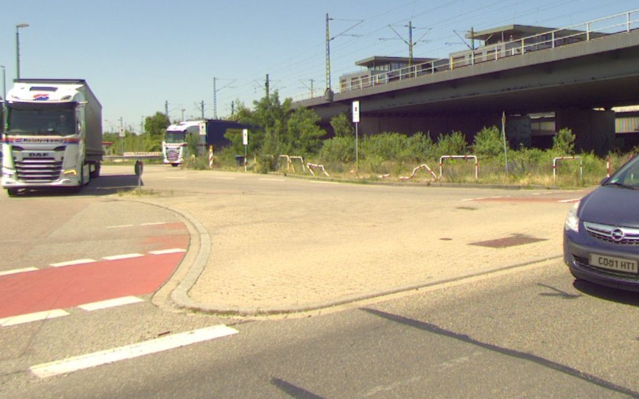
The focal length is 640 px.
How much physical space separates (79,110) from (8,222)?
10728mm

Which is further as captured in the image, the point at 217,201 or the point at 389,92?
the point at 389,92

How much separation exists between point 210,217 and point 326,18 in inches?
2179

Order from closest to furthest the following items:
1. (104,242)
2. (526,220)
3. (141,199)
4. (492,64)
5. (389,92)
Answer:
(104,242) → (526,220) → (141,199) → (492,64) → (389,92)

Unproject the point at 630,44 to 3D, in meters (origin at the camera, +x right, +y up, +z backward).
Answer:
(15.22, 7.27, -30.44)

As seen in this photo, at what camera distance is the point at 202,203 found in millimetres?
17346

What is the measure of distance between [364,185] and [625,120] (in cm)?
5580

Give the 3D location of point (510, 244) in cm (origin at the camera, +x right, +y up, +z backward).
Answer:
(279, -62, -942)

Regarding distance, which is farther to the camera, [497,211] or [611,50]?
[611,50]

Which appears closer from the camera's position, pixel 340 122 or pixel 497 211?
pixel 497 211

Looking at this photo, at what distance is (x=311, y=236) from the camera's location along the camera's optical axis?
35.2ft

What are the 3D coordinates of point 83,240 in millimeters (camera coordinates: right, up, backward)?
(-3821, -626, -10495)

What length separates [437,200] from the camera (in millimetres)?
18392

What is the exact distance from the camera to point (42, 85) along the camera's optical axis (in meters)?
23.4

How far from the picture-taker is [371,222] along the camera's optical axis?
12623 millimetres

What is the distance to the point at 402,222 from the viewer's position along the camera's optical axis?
12523 mm

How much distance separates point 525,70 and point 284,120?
19.1 meters

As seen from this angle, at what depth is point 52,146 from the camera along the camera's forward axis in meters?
21.8

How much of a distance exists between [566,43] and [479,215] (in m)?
24.4

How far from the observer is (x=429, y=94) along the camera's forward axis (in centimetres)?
5244

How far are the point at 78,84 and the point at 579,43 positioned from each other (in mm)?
25117

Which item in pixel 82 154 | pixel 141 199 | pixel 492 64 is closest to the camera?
pixel 141 199

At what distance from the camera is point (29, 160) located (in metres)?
21.7
